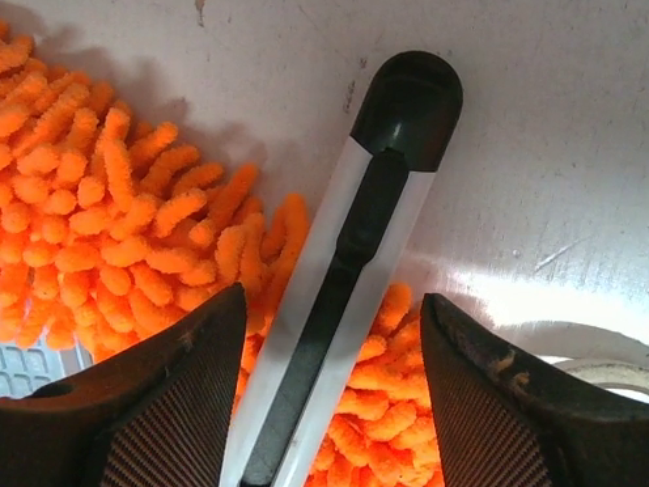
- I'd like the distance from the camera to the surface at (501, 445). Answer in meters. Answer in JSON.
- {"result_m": 0.077}
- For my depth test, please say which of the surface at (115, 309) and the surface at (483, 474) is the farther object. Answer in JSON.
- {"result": "surface at (115, 309)"}
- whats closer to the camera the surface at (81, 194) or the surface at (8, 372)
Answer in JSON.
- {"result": "surface at (81, 194)"}
